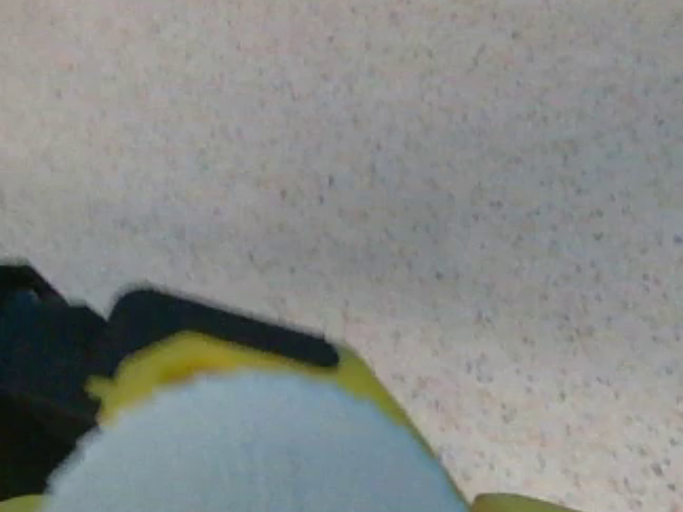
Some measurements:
**what depth is point <521, 234> at
A rough figure will do. Reply in plain English.**
The depth of point <521, 234> is 39 centimetres.

**Judging by depth only, is point <272, 338> nearer to the viewer than point <576, 500>? Write 1 for yes and 0 for no.**
1

**Tell me how far into the scene point <681, 283> sits, measured from the camera. A rough figure will do. Reply in plain English.**
Point <681, 283> has a depth from the camera of 36 centimetres.

**Camera-wise, point <131, 144> or point <338, 279>, which is closer? Reply in plain English.**
For point <131, 144> versus point <338, 279>, closer to the camera is point <338, 279>.

